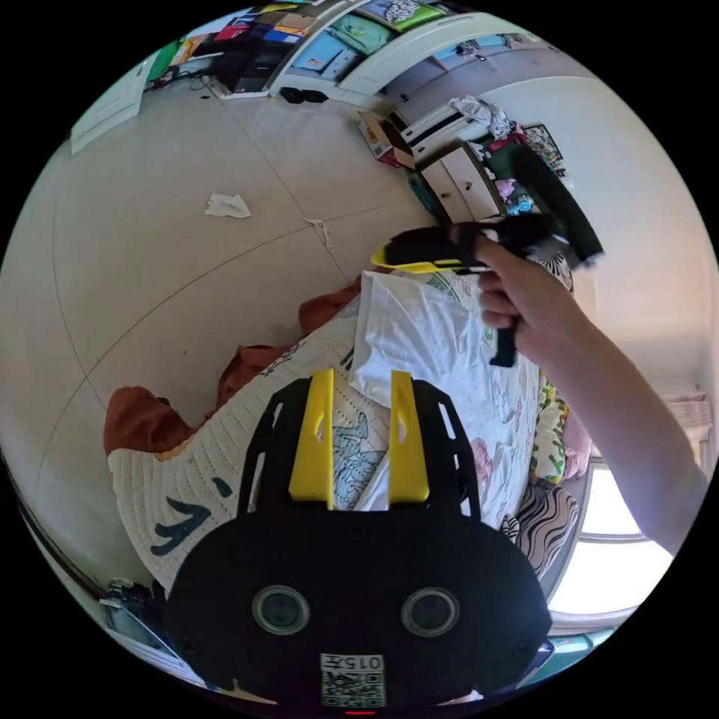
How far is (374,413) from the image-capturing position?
0.195 metres

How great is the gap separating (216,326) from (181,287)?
0.519 ft

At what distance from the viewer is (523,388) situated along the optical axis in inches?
27.52

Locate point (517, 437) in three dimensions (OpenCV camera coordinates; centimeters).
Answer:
(55.9, 25.5, 61.4)

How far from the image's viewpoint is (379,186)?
2.956ft

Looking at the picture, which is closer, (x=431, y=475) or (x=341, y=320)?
(x=431, y=475)

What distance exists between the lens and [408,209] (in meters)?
1.036

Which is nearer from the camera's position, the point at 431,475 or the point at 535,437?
the point at 431,475

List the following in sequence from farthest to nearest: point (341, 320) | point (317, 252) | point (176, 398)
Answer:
point (317, 252) → point (176, 398) → point (341, 320)

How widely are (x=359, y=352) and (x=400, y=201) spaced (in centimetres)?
126.4

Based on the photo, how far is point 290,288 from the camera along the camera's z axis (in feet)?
2.005

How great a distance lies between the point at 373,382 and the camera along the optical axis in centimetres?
20.1

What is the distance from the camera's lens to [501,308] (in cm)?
13.9

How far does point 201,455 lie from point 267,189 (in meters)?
0.841

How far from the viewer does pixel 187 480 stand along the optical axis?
11.4 centimetres

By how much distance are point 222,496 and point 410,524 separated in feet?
0.472

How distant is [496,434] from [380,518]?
51.6cm

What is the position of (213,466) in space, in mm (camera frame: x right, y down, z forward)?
(-113, 76, 125)

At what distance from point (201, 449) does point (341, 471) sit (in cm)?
12.1

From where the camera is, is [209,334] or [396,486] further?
[209,334]

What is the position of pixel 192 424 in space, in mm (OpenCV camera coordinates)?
(-438, 148, 426)

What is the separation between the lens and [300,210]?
62.7cm

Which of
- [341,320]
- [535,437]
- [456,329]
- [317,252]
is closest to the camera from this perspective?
[341,320]
